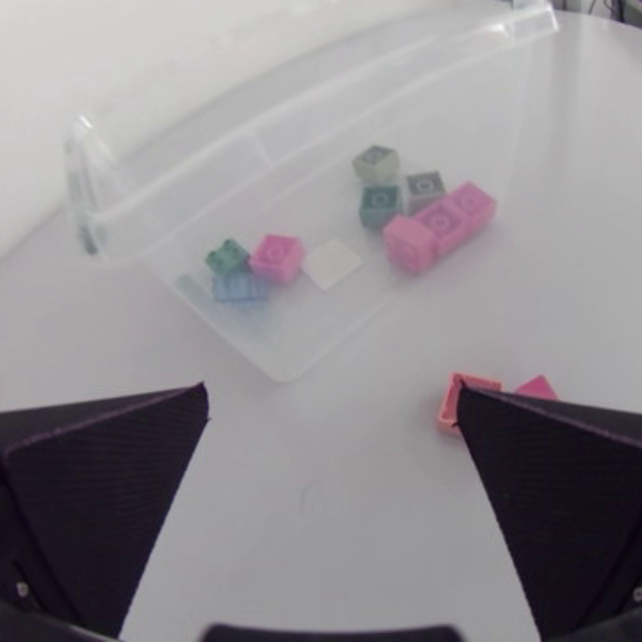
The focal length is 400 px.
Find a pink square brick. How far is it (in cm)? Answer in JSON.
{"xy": [279, 257], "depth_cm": 18.3}
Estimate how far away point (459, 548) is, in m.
0.179
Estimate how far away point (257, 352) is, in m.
0.231
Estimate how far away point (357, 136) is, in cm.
15.0
